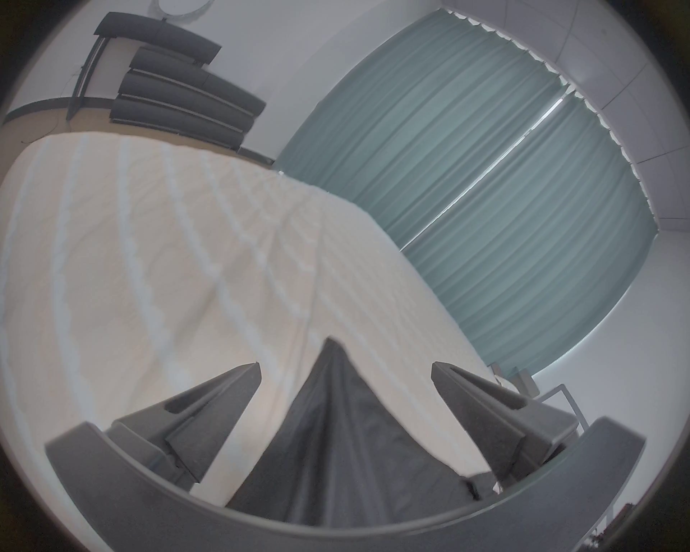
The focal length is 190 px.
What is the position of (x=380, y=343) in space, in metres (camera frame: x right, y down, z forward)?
(0.061, 0.116, 0.309)

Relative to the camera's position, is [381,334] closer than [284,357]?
No

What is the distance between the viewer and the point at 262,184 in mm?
381

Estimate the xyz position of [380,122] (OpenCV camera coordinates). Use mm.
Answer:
(318, -1384, 1367)

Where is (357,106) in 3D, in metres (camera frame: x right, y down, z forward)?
(0.116, -1.629, 1.402)

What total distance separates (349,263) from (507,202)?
1.469m

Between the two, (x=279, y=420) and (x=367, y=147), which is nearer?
(x=279, y=420)

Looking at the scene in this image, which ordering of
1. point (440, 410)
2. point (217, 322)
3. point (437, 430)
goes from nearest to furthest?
point (217, 322)
point (437, 430)
point (440, 410)

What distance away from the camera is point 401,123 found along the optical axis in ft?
4.237

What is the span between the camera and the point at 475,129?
3.407 ft

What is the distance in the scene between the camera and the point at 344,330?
0.883ft

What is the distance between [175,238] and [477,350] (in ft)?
6.217

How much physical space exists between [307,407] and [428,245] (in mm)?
1470

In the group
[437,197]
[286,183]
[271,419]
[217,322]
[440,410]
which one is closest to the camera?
[271,419]

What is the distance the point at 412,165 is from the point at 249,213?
4.951 ft

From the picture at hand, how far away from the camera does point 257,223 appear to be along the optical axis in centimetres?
28.4

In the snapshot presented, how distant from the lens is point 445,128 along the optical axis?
115.0 cm

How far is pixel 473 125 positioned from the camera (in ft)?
3.397

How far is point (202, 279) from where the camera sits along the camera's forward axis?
160 millimetres

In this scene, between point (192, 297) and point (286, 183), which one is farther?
point (286, 183)

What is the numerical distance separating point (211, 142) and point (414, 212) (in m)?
1.835

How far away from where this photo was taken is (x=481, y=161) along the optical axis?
1093mm

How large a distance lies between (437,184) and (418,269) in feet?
2.297
